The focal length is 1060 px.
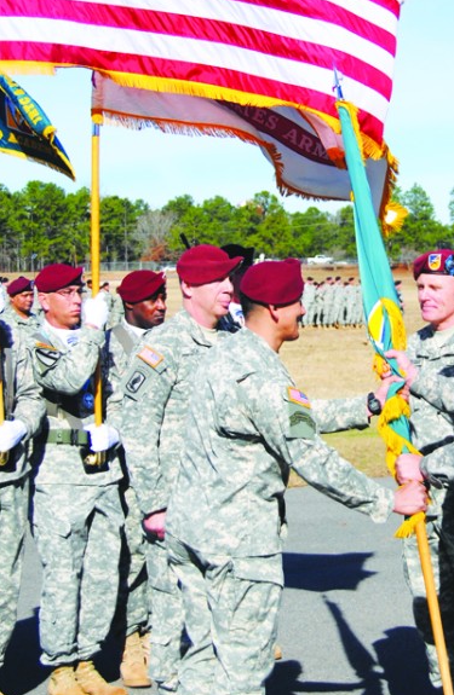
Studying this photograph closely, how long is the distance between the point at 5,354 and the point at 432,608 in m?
2.43

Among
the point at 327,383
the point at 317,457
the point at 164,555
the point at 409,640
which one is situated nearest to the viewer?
the point at 317,457

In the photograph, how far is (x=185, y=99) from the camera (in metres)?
6.55

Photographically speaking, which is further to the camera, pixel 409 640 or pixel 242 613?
pixel 409 640

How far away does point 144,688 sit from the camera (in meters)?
5.66

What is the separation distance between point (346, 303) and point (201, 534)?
31183 millimetres

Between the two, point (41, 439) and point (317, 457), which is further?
point (41, 439)

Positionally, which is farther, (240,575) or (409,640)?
(409,640)

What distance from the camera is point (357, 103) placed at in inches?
239

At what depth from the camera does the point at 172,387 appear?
5.13 meters

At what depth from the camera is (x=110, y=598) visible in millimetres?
5514

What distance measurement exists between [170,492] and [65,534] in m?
0.66

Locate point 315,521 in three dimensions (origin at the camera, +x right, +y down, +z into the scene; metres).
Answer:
(0.74, 1.46, 8.99)

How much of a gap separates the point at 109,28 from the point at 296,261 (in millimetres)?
2320

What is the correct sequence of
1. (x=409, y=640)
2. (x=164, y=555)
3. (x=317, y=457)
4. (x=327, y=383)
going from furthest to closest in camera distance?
(x=327, y=383) → (x=409, y=640) → (x=164, y=555) → (x=317, y=457)

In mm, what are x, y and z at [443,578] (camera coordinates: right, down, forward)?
(966, 1027, 4795)

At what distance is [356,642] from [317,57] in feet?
11.0

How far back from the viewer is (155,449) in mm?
5072

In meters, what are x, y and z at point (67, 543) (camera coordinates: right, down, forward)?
(-0.80, 0.98, 5.37)

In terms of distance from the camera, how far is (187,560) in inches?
167

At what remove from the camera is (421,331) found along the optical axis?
5.37 m

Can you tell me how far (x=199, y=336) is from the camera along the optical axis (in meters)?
5.15

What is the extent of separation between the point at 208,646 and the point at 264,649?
0.24 metres
